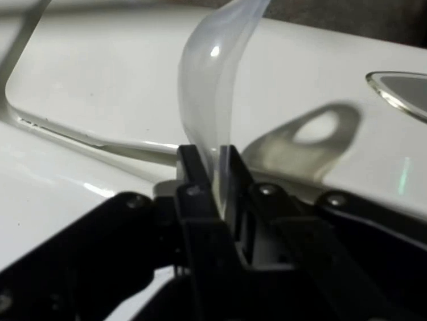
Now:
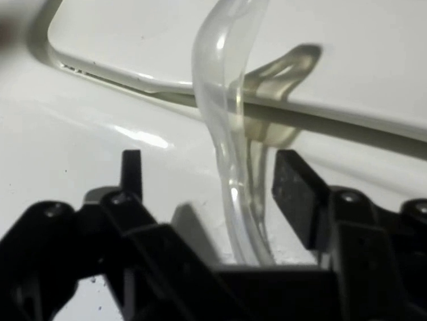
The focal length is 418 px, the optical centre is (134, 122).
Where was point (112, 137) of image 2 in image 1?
[61, 192]
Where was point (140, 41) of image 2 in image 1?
[90, 97]
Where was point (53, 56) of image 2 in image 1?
[10, 111]
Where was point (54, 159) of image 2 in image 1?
[9, 213]
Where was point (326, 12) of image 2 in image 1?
[258, 68]
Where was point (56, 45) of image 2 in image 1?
[12, 101]
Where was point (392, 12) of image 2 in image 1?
[316, 69]
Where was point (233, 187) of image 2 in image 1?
hidden
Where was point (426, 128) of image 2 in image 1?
[336, 183]
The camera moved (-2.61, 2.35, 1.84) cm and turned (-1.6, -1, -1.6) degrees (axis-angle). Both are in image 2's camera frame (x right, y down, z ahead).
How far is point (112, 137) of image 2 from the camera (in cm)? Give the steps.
Same point in image 1: (61, 192)
Lens distortion: small
With the camera's turn undone = (61, 192) rotated by (1.6, 1, 1.6) degrees = (67, 178)
Shift in x = 67 − 112 = -45 px
Pixels from centre = 67 − 134 = -67 px
Depth = (focal length × move right − pixels from centre × move ahead) / shift = (418 × (-2.61) − (-67) × 1.84) / (-45) = (-1090.98 − (-123.28)) / (-45) = -967.7 / (-45) = 21.5 cm
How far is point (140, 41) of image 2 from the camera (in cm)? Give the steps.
Same point in image 1: (90, 97)
Lens distortion: small
With the camera's turn undone = (90, 97) rotated by (1.6, 1, 1.6) degrees = (98, 84)
Shift in y = 84 − 41 = 43 px
Pixels from centre = 84 − 122 = -38 px
Depth = (focal length × move down − pixels from centre × move ahead) / shift = (418 × 2.35 − (-38) × 1.84) / 43 = (982.3 − (-69.92)) / 43 = 1052.22 / 43 = 24.5 cm
